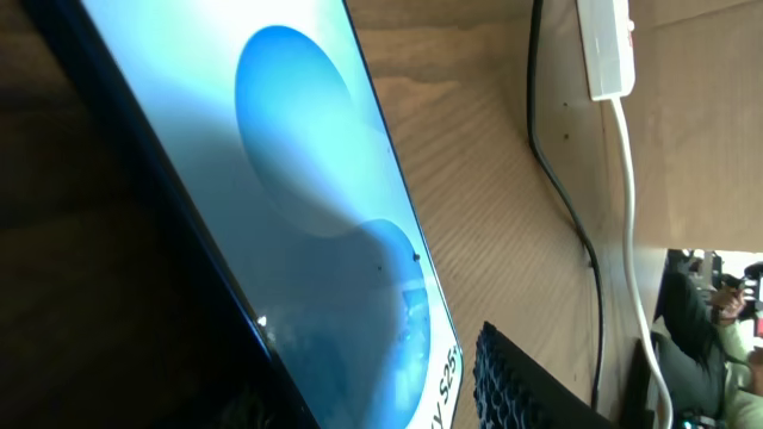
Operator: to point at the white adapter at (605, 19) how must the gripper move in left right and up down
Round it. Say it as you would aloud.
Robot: Sixteen centimetres right and eight centimetres up
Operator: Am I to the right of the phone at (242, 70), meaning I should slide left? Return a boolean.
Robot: True
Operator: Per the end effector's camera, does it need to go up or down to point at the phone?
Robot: Up
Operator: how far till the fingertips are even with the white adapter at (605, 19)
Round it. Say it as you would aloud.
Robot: Twenty-five centimetres
